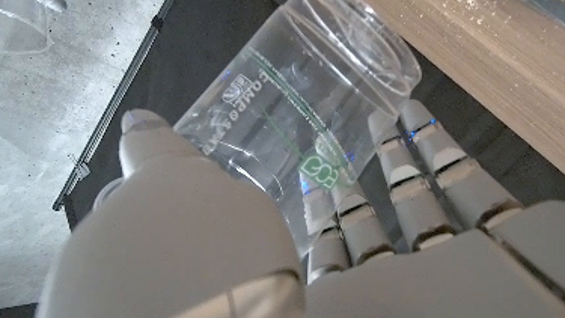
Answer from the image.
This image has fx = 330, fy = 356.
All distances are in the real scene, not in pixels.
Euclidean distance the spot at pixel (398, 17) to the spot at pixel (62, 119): 968 millimetres
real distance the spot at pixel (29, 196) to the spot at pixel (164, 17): 691 millimetres
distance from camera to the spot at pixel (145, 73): 924 millimetres
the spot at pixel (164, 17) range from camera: 901 millimetres
